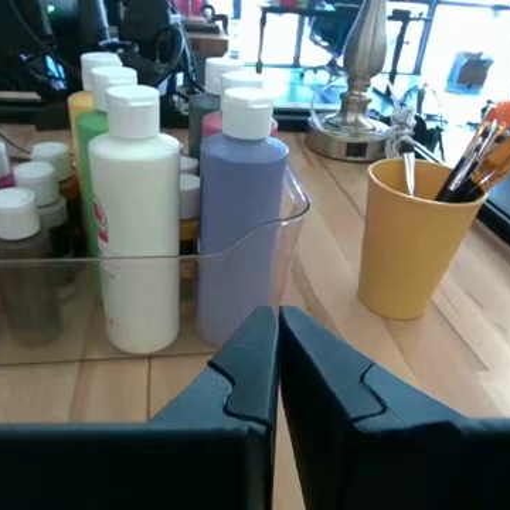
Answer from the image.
Which image direction, left or right, takes a centred tool toward the matte yellow-orange cup? Answer in JSON. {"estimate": "right"}
To grab the matte yellow-orange cup, should the gripper move toward the right or left side of the image? Answer in JSON. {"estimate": "right"}
Rotate the picture so its left edge becomes the top. Is the lilac bottle near (242, 155) now above or below the white bottle near (133, 153)? Answer in JSON. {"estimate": "below"}
Suppose a light puff of air blows the white bottle near (133, 153) slightly toward the camera's left. Do the white bottle near (133, 153) and the lilac bottle near (242, 155) end up closer together or further apart? Answer in JSON. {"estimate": "further apart"}
